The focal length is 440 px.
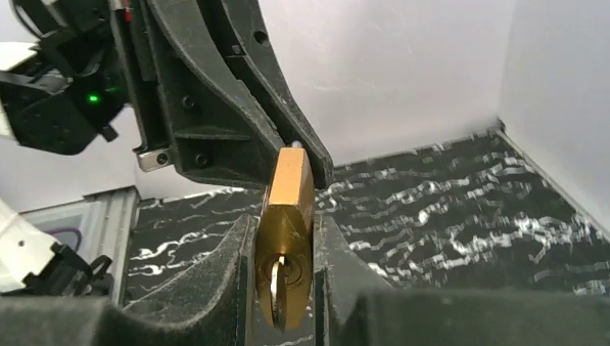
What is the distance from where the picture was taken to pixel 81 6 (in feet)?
0.840

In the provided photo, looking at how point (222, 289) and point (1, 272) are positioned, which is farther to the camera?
point (1, 272)

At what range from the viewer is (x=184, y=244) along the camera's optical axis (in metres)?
0.732

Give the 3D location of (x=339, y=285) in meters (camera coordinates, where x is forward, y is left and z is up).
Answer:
(0.086, -0.007, -0.022)

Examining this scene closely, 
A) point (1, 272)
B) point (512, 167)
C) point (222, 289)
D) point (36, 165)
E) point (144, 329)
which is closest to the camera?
point (144, 329)

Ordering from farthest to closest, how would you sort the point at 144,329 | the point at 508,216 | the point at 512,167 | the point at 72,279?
the point at 512,167
the point at 508,216
the point at 72,279
the point at 144,329

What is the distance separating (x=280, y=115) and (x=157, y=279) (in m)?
0.550

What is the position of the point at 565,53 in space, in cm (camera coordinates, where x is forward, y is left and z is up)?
(64.5, -38.6, 17.6)

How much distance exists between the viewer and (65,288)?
0.564m

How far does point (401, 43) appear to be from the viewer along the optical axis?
734 mm

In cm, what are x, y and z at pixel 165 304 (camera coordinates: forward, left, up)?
(7.5, 2.4, -2.2)

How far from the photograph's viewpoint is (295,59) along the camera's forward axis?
0.733 metres

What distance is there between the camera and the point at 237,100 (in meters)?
0.218

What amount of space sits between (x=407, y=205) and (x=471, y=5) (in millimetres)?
339

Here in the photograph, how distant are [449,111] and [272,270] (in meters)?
0.756

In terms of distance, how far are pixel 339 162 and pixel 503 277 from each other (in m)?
0.365

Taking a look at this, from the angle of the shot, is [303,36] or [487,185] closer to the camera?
[303,36]

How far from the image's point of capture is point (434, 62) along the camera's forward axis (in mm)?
759

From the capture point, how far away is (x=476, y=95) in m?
0.802

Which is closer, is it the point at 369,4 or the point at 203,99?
the point at 203,99

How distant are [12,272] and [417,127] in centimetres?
67.1

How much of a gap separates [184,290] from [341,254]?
3.8 cm

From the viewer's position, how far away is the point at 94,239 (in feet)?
2.403
